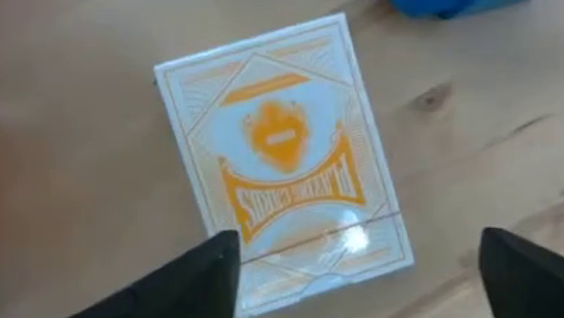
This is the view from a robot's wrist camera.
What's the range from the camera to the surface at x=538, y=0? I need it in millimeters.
roughly 168 mm
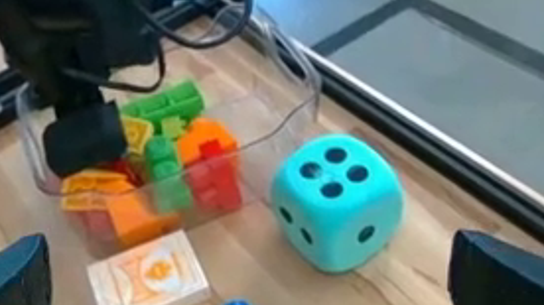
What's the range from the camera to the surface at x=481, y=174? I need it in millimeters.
roughly 584 mm
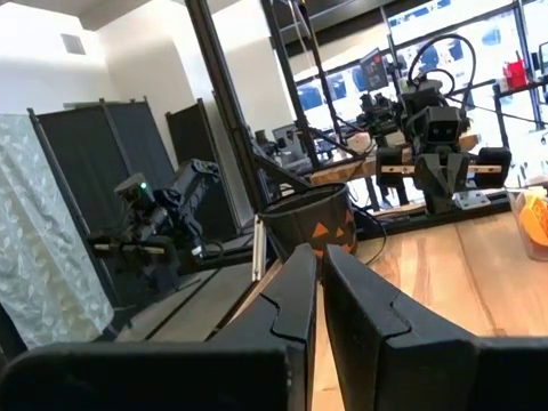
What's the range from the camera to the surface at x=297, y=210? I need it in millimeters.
roughly 603 mm
